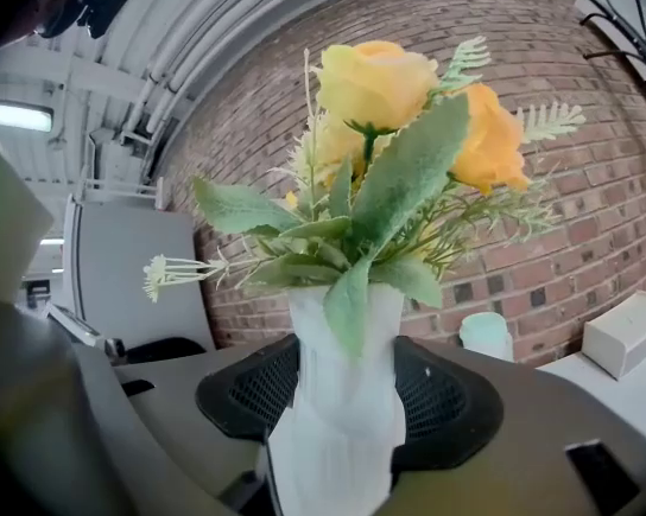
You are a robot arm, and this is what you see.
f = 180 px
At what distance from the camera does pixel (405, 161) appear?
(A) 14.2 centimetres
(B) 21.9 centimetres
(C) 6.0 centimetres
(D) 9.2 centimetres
(C)
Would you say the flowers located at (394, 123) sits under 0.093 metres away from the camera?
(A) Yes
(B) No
(A)
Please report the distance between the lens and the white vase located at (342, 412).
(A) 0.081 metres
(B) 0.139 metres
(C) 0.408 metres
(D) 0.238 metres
(A)
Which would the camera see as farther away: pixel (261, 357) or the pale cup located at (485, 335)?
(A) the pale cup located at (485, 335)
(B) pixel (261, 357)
(A)
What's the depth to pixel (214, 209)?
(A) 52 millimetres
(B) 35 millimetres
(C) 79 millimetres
(C)
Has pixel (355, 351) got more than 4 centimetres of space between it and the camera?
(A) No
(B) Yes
(B)
